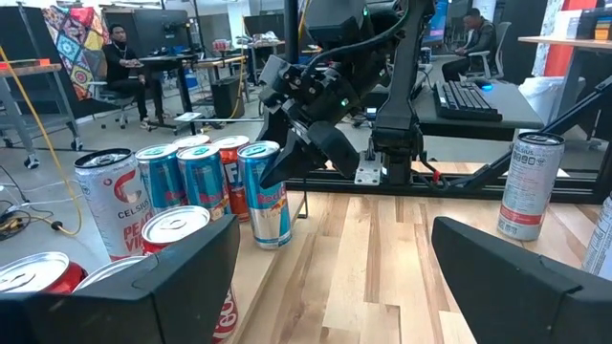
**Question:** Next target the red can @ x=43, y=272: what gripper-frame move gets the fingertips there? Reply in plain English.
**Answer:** Approximately 0.193 m to the left, 0.080 m down and 0.077 m forward.

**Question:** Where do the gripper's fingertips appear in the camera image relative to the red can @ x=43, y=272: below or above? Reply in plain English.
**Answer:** The gripper's fingertips appear above the red can @ x=43, y=272 in the camera image.

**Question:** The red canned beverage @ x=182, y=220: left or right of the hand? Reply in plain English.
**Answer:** The answer is left.

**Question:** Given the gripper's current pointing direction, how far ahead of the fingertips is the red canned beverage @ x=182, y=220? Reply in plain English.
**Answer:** Roughly 0.135 m.

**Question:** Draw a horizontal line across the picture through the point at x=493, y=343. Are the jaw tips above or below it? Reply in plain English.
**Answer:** In the picture, the jaw tips are above the point at x=493, y=343.

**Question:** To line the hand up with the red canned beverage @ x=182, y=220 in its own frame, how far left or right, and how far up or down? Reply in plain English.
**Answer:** To line the gripper up with the red canned beverage @ x=182, y=220 in its own frame, it should move 0.117 m to the left and 0.070 m down.

